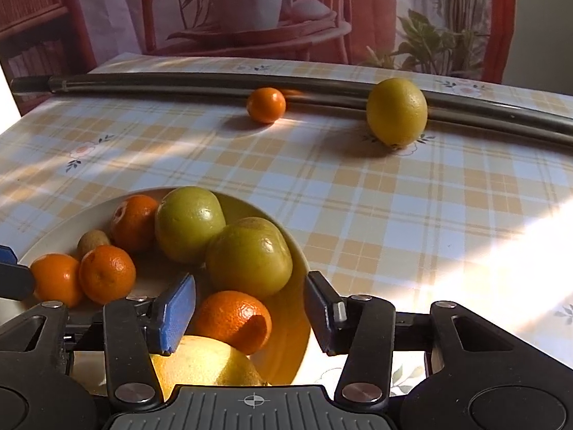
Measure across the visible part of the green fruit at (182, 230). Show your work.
True size: about 4.6 cm
Edges: (167, 256), (206, 190)
Apparent size = sqrt((206 - 167)^2 + (256 - 190)^2) = 77 px
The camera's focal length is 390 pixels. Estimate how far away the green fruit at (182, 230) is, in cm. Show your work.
Distance from the camera = focal length * true size / apparent size = 390 * 4.6 / 77 = 23.3 cm
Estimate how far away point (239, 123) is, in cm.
38.8
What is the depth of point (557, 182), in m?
0.25
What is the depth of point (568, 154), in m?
0.28
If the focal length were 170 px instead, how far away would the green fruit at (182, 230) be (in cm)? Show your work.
Distance from the camera = focal length * true size / apparent size = 170 * 4.6 / 77 = 10.2 cm
